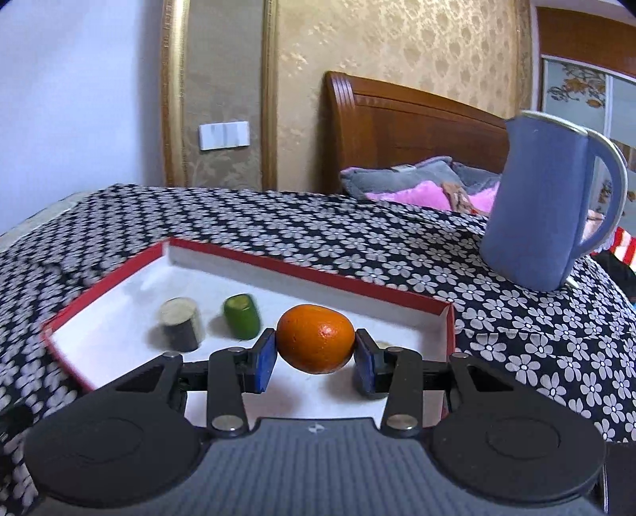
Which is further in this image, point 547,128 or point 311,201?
point 311,201

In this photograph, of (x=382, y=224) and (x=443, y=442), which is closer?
(x=443, y=442)

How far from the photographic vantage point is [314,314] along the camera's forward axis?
0.420ft

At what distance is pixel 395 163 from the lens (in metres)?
1.25

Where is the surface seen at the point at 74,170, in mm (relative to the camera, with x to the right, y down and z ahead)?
(-807, -318, 715)

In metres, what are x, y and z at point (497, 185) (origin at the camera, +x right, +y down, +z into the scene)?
(0.941, -0.410, 1.294)

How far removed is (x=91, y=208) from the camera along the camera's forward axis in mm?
529

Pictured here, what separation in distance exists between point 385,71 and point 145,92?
3.394ft

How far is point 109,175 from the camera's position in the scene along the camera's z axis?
81.2 centimetres

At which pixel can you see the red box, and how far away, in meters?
[254, 260], 0.291 meters

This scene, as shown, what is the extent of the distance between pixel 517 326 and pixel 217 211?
481 mm

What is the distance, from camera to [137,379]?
0.227 ft

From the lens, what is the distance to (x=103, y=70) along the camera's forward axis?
2.072 feet

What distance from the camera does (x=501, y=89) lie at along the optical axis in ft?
5.39

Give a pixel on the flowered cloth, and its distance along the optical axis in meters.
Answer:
(357, 246), 0.399 meters

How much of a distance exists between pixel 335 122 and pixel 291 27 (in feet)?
1.44

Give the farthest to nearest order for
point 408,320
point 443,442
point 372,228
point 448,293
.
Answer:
point 372,228 > point 448,293 > point 408,320 > point 443,442

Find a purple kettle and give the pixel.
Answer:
(544, 202)

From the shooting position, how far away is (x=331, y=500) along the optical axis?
1.44 inches

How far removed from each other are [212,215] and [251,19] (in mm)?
812
